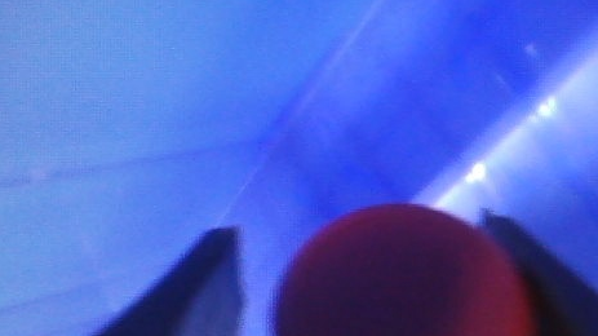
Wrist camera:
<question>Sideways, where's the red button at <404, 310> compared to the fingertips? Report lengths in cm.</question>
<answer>0.6 centimetres right</answer>
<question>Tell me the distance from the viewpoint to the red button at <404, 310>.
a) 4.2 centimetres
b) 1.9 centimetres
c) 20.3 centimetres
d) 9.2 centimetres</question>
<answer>d) 9.2 centimetres</answer>
